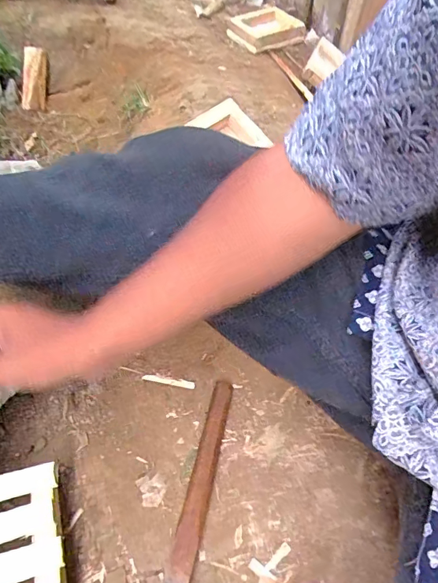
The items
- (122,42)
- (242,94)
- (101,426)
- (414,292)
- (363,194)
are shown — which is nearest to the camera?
(363,194)

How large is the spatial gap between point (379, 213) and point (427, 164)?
5.3 cm

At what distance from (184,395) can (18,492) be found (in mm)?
231

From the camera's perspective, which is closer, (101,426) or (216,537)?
(216,537)

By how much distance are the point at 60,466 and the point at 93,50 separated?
3.066ft

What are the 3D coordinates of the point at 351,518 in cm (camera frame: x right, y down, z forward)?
(16.0, 27.3, 51.9)

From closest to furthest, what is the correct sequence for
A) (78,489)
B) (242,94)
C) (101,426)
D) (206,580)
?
(206,580) < (78,489) < (101,426) < (242,94)

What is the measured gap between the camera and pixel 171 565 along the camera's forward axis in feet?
1.49

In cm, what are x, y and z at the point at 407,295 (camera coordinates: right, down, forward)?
(14.3, 0.3, 32.7)

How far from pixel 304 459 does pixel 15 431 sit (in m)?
0.38

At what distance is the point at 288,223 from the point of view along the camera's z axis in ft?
1.09

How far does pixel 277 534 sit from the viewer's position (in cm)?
50.7

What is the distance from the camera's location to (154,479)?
53.3 cm

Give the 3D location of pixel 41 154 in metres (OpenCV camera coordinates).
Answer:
(-0.355, -0.274, 0.862)

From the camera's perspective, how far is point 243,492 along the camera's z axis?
1.736ft

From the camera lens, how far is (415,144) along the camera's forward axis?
25.7 cm

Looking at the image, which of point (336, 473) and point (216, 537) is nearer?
point (216, 537)

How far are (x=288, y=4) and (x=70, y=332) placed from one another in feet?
4.30

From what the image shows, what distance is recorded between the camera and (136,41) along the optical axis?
1.04m

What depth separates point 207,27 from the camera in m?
1.19

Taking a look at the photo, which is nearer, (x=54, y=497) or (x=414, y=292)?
(x=414, y=292)

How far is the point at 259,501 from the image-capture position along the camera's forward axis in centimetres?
52.6

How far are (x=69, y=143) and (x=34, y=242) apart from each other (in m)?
0.51
